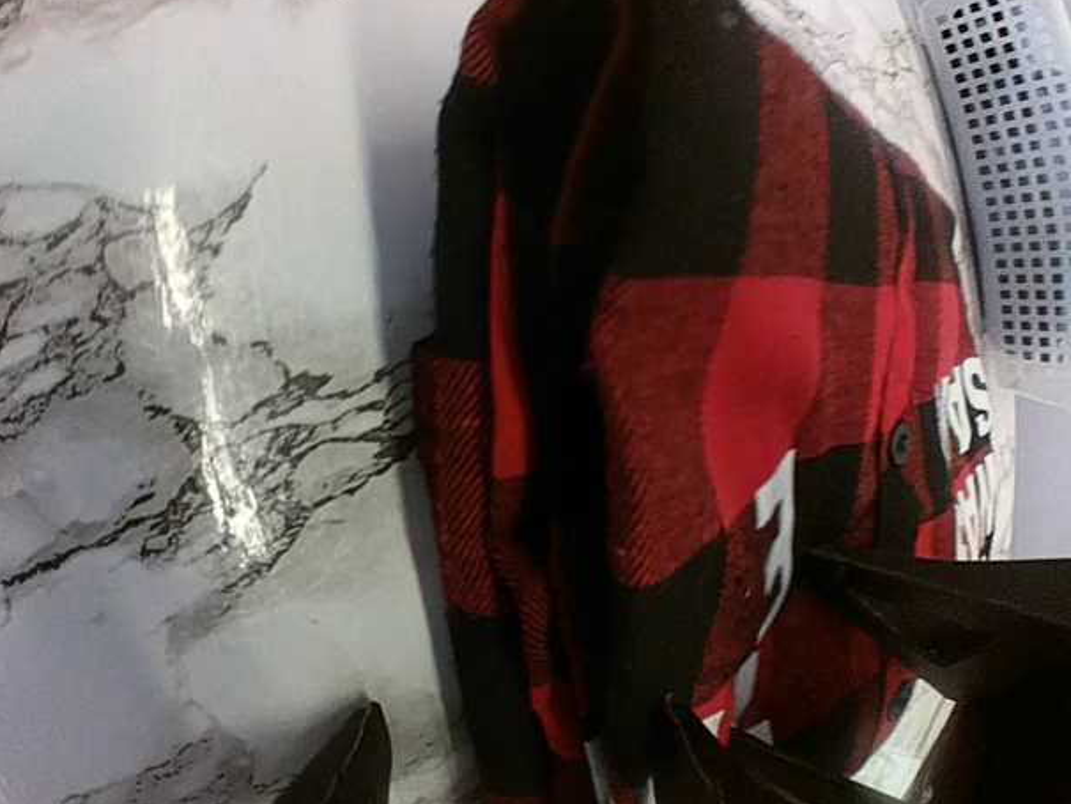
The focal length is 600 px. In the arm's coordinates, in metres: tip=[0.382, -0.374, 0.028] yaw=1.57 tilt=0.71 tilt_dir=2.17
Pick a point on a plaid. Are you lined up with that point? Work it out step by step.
Plaid: at (700, 298)
Going straight down, the gripper lands at: (513, 731)
Gap right in the image ≈ 0.012 m
Gap up in the image ≈ 0.070 m
Image right, in the arm's axes = (cos(yaw), sin(yaw)) = (cos(1.57), sin(1.57)) = (0.001, 1.000)
Image up, in the arm's axes = (-sin(yaw), cos(yaw)) = (-1.000, 0.001)
Move = gap right × image right + gap up × image up = 0.012 × (0.001, 1.000) + 0.070 × (-1.000, 0.001) = (-0.070, 0.012) m
Target = tip + move = (0.382, -0.374) + (-0.070, 0.012) = (0.312, -0.362) m
Distance to move = √((-0.070)² + 0.012²) = 0.071 m
Lined up (within 0.02 m)? 0.071 ≥ 0.02, so no
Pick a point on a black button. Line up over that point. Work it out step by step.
Black button: at (903, 436)
Going straight down, the gripper lands at: (513, 731)
Gap right in the image ≈ 0.132 m
Gap up in the image ≈ 0.044 m
Image right, in the arm's axes = (cos(yaw), sin(yaw)) = (cos(1.57), sin(1.57)) = (0.001, 1.000)
Image up, in the arm's axes = (-sin(yaw), cos(yaw)) = (-1.000, 0.001)
Move = gap right × image right + gap up × image up = 0.132 × (0.001, 1.000) + 0.044 × (-1.000, 0.001) = (-0.044, 0.132) m
Target = tip + move = (0.382, -0.374) + (-0.044, 0.132) = (0.338, -0.242) m
Distance to move = √((-0.044)² + 0.132²) = 0.139 m
Lined up to begin with (within 0.02 m)? 0.139 ≥ 0.02, so no
